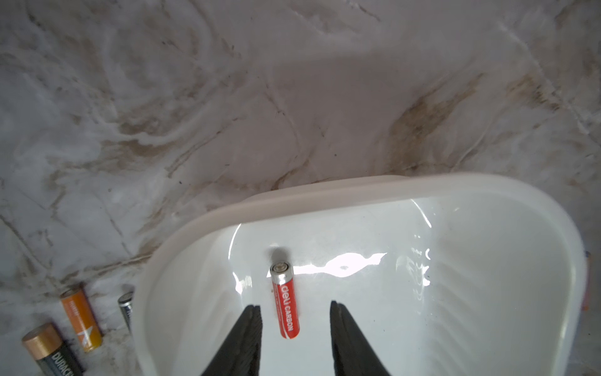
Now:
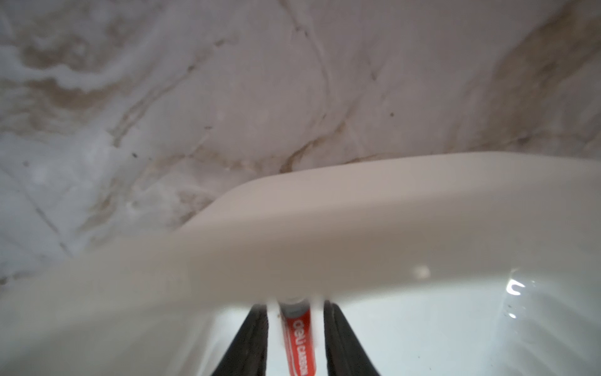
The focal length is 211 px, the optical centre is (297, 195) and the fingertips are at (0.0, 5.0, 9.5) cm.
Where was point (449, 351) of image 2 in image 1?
[396, 316]
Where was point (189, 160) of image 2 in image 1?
[214, 184]
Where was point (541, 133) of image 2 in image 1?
[423, 163]
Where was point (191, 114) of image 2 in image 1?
[217, 157]
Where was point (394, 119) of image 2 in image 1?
[337, 157]
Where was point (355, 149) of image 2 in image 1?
[315, 175]
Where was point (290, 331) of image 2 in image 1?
[279, 296]
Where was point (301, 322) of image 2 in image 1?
[287, 287]
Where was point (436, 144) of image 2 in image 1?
[363, 171]
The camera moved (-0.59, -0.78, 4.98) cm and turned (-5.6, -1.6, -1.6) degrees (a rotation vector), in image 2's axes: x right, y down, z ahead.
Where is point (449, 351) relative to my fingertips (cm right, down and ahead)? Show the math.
Match in image 1: (396, 316)
Lens distortion: small
Without the rotation = (396, 316) rotated by (5.6, 1.6, 1.6) degrees = (395, 294)
Shift in y = 294 - 351 = -57 px
Pixels from centre = 294 - 195 = 99 px
Depth = (focal length * move down - pixels from centre * move ahead) / shift = (211 * (-0.78) - 99 * 4.98) / (-57) = (-164.58 - 493.02) / (-57) = -657.6 / (-57) = 11.5 cm
Right of the camera ≈ 8.4 cm
Down from the camera ≈ 7.9 cm
From the fingertips = (right, down, depth) - fingertips = (8.4, 7.9, 11.5) - (0.0, 5.0, 9.5) = (8.4, 2.9, 2.0) cm
Between the fingers? no
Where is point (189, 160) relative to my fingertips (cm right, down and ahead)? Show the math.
Match in image 1: (214, 184)
Lens distortion: small
Without the rotation = (214, 184) rotated by (5.6, 1.6, 1.6) degrees = (221, 161)
Shift in x = 221 - 189 = 32 px
Pixels from centre = 221 - 297 = -76 px
Depth = (focal length * move right - pixels from centre * move ahead) / shift = (211 * (-0.59) - (-76) * 4.98) / 32 = (-124.49 - (-378.48)) / 32 = 253.99 / 32 = 7.9 cm
Right of the camera = (x - centre x) * depth / focal length = (189 - 297) * 7.9 / 211 = -4.0 cm
Down from the camera = (y - centre y) * depth / focal length = (160 - 195) * 7.9 / 211 = -1.3 cm
From the fingertips = (right, down, depth) - fingertips = (-4.0, -1.3, 7.9) - (0.0, 5.0, 9.5) = (-4.0, -6.3, -1.6) cm
Between the fingers? no
